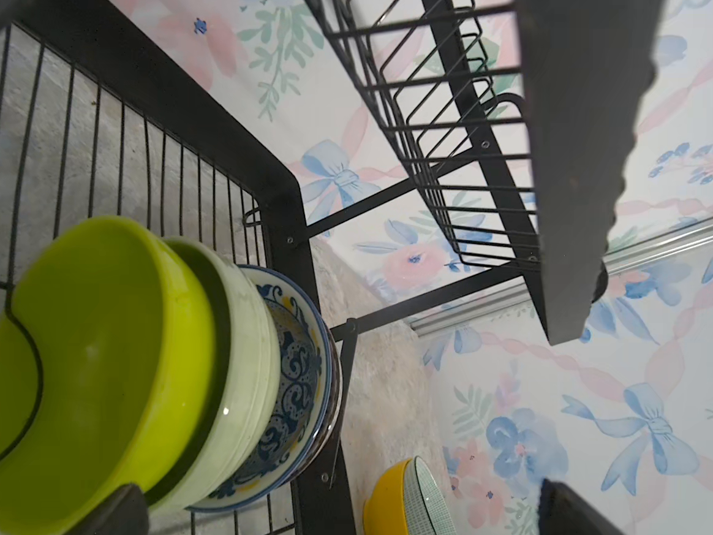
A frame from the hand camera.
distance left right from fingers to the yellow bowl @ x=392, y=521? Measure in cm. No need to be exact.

Right 5 cm

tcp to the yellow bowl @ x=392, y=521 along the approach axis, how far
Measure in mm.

186 mm

